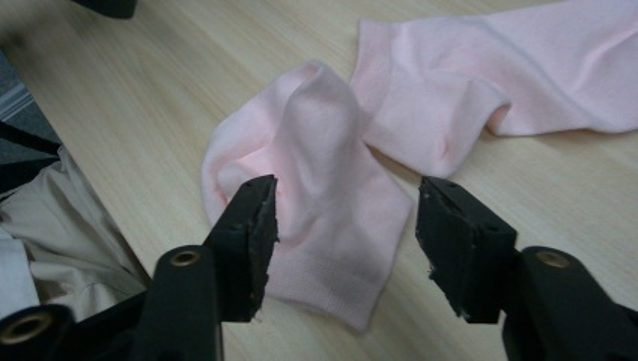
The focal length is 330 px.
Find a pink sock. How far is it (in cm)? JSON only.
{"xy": [289, 137], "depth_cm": 13.7}
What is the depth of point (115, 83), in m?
0.199
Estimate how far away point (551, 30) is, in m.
0.171
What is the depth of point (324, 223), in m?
0.132
